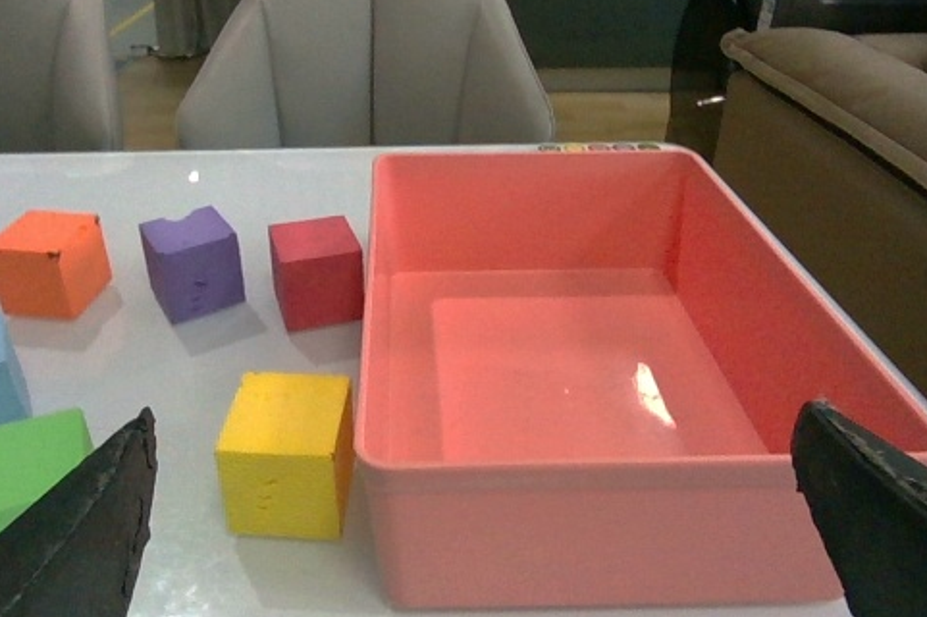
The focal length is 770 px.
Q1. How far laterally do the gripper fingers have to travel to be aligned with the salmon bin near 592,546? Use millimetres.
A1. 86 millimetres right

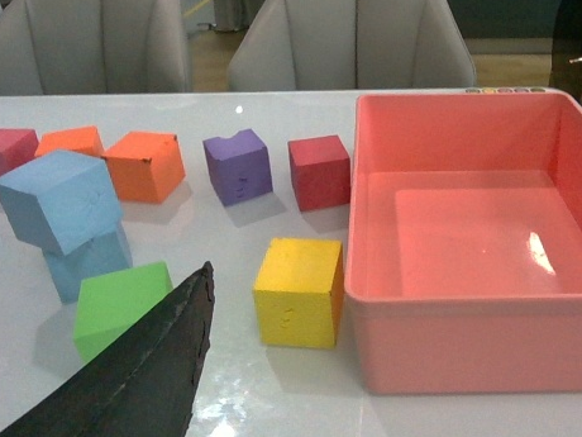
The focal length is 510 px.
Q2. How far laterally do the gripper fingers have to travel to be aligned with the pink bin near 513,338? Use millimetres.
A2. 92 millimetres right

